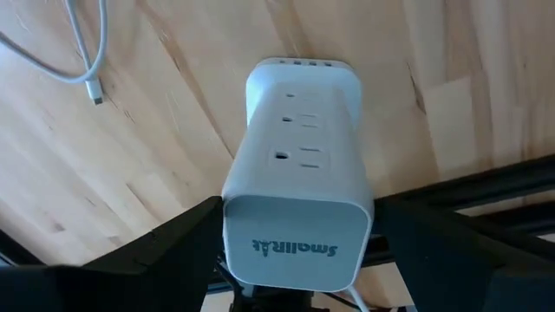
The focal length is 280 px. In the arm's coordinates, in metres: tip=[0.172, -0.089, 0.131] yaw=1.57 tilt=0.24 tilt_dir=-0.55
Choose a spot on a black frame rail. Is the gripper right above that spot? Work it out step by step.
Black frame rail: pixel (486, 186)
Spot straight below the gripper: (305, 207)
Gap right in the image ≈ 0.167 m
Gap up in the image ≈ -0.088 m, after correcting for the viewing angle (in raw pixels, the point is above the landing spot)
Image right, in the arm's axes = (cos(yaw), sin(yaw)) = (cos(1.57), sin(1.57)) = (0.001, 1.000)
Image up, in the arm's axes = (-sin(yaw), cos(yaw)) = (-1.000, 0.001)
Move = gap right · image right + gap up · image up = 0.167 · (0.001, 1.000) + (-0.088) · (-1.000, 0.001) = (0.088, 0.167) m
Goal = tip + move = (0.172, -0.089) + (0.088, 0.167) = (0.260, 0.078) m
Distance to move = √(0.088² + 0.167²) = 0.189 m
Lined up (within 0.02 m)? 0.189 ≥ 0.02, so no
